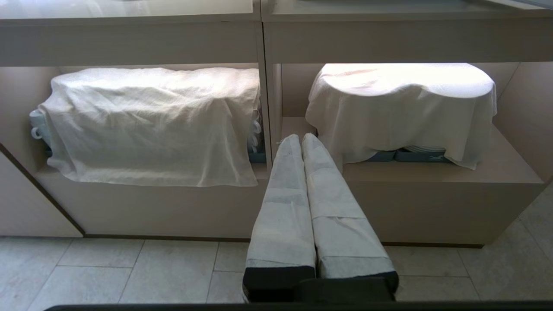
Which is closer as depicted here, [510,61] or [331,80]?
[510,61]

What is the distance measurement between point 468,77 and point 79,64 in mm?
1039

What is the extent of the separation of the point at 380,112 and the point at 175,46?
0.574 meters

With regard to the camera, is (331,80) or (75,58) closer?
(75,58)

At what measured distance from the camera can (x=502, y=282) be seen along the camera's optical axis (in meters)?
1.046

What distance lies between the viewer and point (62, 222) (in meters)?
1.119

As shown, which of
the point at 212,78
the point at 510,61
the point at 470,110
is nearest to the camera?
the point at 510,61

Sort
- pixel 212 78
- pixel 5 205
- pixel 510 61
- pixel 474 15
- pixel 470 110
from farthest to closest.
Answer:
pixel 5 205, pixel 212 78, pixel 470 110, pixel 510 61, pixel 474 15

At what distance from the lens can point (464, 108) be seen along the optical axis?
0.774 m

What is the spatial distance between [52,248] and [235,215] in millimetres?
837

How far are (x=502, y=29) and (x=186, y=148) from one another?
2.771 ft

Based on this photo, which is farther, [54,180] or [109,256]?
[109,256]

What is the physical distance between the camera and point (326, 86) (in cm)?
84.2

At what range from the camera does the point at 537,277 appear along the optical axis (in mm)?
1059

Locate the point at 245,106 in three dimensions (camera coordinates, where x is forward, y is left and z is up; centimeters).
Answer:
(86.4, 10.0, 16.4)

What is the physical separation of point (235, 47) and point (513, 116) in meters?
0.989

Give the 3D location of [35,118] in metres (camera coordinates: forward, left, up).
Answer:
(0.897, 0.783, 0.131)

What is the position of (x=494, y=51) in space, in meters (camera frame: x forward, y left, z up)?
(0.586, -0.452, 0.227)

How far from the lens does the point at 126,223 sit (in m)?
1.123

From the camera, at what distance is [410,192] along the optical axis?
91.7 cm

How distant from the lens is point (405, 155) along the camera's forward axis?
0.923m

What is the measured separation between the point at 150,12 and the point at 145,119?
393mm

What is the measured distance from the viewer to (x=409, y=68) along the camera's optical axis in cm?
85.2
